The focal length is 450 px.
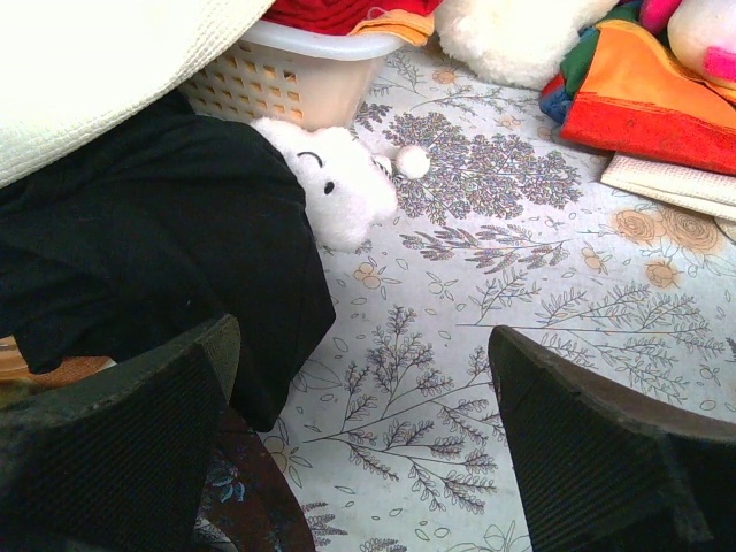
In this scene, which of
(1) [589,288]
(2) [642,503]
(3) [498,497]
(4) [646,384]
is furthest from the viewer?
(1) [589,288]

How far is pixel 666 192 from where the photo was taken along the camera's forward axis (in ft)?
1.016

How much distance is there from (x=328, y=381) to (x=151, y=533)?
0.524ft

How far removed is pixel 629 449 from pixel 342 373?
0.631 feet

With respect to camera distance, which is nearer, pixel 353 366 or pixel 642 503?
pixel 642 503

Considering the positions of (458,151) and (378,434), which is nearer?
(378,434)

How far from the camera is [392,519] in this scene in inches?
8.46

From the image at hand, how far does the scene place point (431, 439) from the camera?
0.764ft

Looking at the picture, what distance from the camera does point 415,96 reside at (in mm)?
370

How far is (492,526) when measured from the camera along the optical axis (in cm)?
21.1

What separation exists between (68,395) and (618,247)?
31.5 centimetres

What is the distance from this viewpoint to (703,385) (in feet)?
0.828

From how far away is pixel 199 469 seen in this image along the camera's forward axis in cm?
12.0

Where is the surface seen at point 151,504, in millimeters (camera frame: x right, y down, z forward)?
(-46, 47, 93)

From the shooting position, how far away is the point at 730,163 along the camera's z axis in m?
0.299

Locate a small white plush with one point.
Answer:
(339,185)

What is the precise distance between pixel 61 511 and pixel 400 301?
0.220m

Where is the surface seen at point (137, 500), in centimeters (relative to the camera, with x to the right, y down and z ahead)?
(-4.6, 4.3, 8.7)
